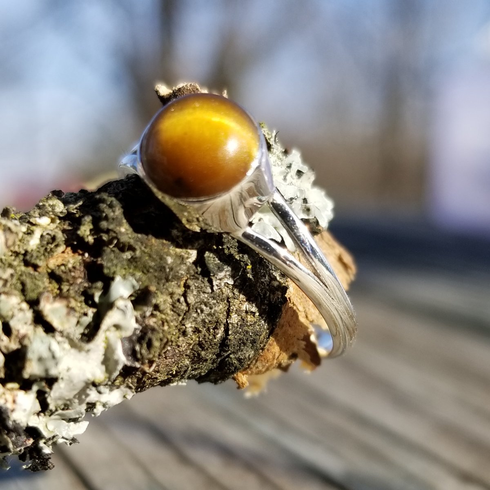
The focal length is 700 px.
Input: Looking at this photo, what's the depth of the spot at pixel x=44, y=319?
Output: It's about 5.5 centimetres away.
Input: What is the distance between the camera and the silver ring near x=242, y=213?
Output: Somewhere near 5.9 centimetres.
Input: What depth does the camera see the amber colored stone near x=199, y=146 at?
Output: The camera is 5.5 centimetres from the amber colored stone near x=199, y=146.
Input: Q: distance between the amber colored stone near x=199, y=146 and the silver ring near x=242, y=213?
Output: 0.7 centimetres
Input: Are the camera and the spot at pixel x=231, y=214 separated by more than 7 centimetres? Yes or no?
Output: No.
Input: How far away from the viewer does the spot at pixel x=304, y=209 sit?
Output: I'd say 7.1 centimetres.
